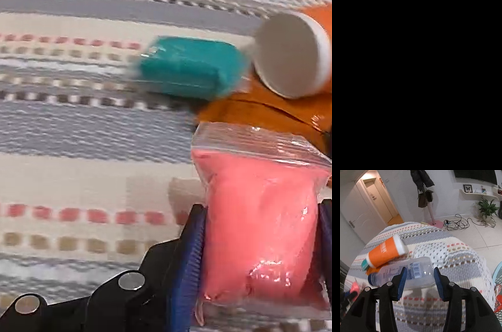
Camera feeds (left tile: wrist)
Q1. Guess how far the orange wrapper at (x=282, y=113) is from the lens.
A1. Somewhere near 19.6 centimeters.

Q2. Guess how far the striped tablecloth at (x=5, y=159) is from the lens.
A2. Somewhere near 16.5 centimeters.

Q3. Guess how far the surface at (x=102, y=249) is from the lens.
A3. Somewhere near 14.6 centimeters.

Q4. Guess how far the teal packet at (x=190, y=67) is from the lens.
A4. Somewhere near 18.2 centimeters.

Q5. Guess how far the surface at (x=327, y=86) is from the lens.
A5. Somewhere near 18.7 centimeters.

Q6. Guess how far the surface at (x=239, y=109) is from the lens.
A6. Somewhere near 19.5 centimeters.

